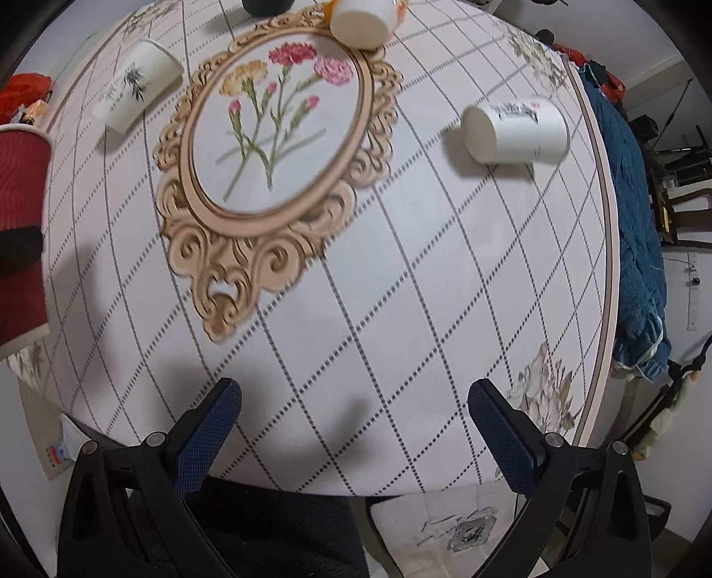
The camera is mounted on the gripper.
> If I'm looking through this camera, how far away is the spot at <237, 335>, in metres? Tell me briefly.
Roughly 0.191 m.
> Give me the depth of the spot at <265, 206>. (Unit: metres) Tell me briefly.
Looks like 0.192 m.
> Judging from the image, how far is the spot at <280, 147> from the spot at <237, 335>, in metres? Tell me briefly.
Around 0.152 m, point to point.
